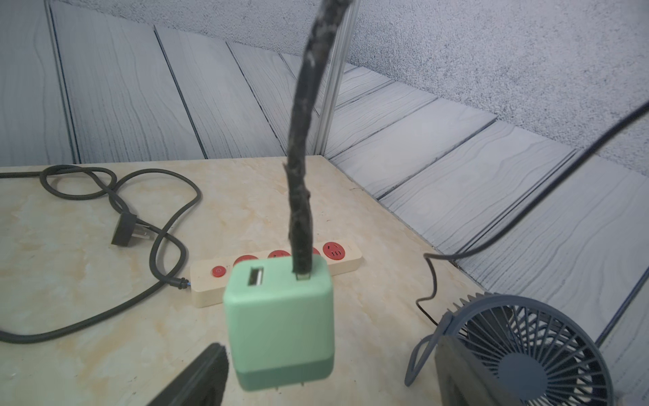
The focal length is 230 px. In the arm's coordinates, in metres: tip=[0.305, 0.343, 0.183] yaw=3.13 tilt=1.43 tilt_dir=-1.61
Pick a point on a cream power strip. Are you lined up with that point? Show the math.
Cream power strip: pixel (207, 292)
Spot straight below the gripper: (322, 346)
Gap right in the image ≈ -0.100 m
Gap up in the image ≈ 0.118 m
Image right, in the arm's axes = (cos(yaw), sin(yaw)) = (cos(3.13), sin(3.13)) = (-1.000, 0.012)
Image up, in the arm's axes = (-sin(yaw), cos(yaw)) = (-0.012, -1.000)
Move = gap right × image right + gap up × image up = -0.100 × (-1.000, 0.012) + 0.118 × (-0.012, -1.000) = (0.099, -0.119) m
Target = tip + move = (0.305, 0.343) + (0.099, -0.119) = (0.404, 0.224) m
Length of the move = √(0.099² + (-0.119)²) = 0.155 m
Lined up (within 0.02 m)? 0.155 ≥ 0.02, so no
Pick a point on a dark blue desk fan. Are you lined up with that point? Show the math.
Dark blue desk fan: pixel (526, 351)
Spot straight below the gripper: (322, 346)
Gap right in the image ≈ 0.206 m
Gap up in the image ≈ 0.056 m (measured in the arm's xy plane; from this camera angle, the point appears below the landing spot)
Image right, in the arm's axes = (cos(yaw), sin(yaw)) = (cos(3.13), sin(3.13)) = (-1.000, 0.012)
Image up, in the arm's axes = (-sin(yaw), cos(yaw)) = (-0.012, -1.000)
Move = gap right × image right + gap up × image up = 0.206 × (-1.000, 0.012) + 0.056 × (-0.012, -1.000) = (-0.207, -0.054) m
Target = tip + move = (0.305, 0.343) + (-0.207, -0.054) = (0.098, 0.289) m
Length of the move = √((-0.207)² + (-0.054)²) = 0.214 m
Lined up (within 0.02 m)? 0.214 ≥ 0.02, so no
